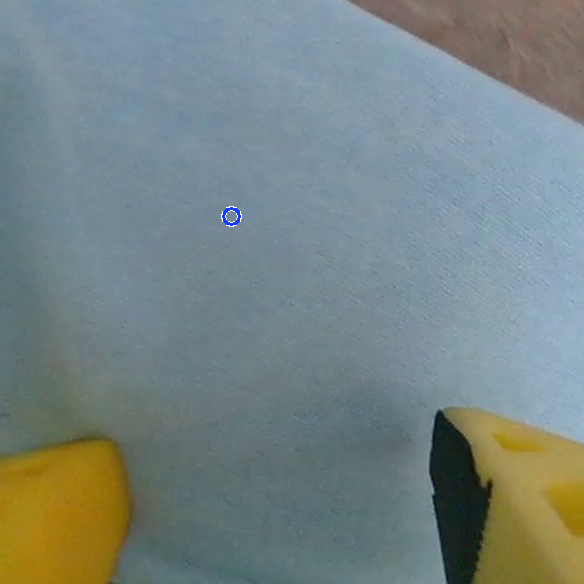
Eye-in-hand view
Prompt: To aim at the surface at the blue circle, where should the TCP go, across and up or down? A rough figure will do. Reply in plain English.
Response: I'd say 1 cm to the left and 3 cm up.

